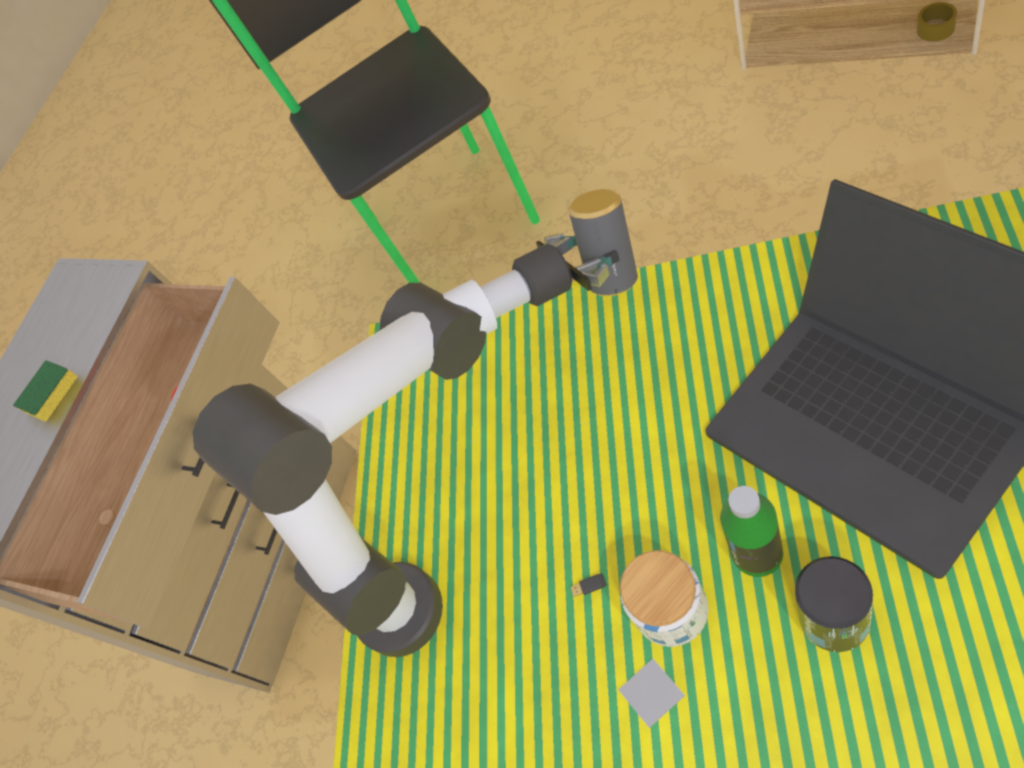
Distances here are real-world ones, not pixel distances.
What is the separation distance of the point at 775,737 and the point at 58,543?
47.33 inches

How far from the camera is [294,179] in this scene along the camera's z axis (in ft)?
9.463

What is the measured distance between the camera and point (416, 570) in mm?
1114

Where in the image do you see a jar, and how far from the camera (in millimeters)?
(664, 598), 935 millimeters

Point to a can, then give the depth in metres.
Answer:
[834,603], 0.865 metres

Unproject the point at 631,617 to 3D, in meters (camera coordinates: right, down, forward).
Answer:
(0.131, 0.256, 0.955)

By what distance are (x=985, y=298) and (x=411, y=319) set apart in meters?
0.633

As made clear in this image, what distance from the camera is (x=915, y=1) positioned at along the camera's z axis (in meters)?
2.387

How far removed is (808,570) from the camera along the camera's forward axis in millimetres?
889

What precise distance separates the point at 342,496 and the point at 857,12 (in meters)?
1.938

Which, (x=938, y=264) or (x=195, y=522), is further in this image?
(x=195, y=522)

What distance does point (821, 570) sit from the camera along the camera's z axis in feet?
2.902

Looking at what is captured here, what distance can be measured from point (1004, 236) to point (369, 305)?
1731mm

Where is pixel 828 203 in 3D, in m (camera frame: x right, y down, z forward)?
(0.376, -0.214, 1.033)

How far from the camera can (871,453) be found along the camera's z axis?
3.365ft

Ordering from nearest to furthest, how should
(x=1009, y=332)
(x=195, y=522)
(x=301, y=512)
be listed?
(x=301, y=512) < (x=1009, y=332) < (x=195, y=522)

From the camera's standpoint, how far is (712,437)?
3.612ft

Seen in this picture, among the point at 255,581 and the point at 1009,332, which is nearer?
the point at 1009,332

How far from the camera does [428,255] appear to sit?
252.2 cm
